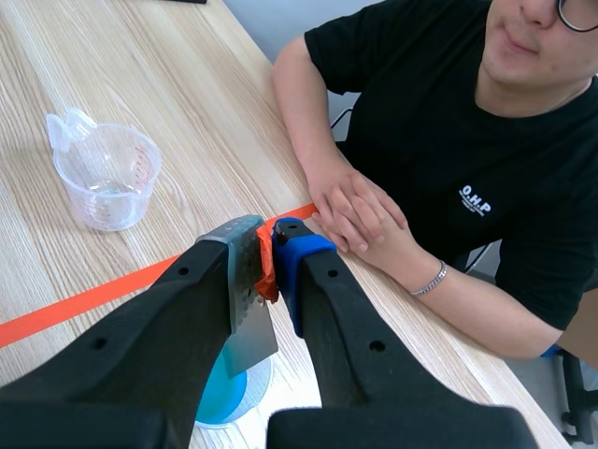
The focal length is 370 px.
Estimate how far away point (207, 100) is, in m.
0.579
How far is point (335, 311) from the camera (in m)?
0.077
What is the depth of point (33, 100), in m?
0.449
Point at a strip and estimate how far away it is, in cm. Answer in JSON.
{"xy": [47, 317], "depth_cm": 33.5}
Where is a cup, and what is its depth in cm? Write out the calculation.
Pixel: (106, 164)
Opposite edges: (77, 217), (110, 123)
Size in pixels = √((110 - 77)² + (217 - 123)²) = 100 px
Actual size ≈ 10.3 cm
Distance from the camera = focal length · actual size / size in pixels = 370 · 10.3 / 100 = 38.1 cm
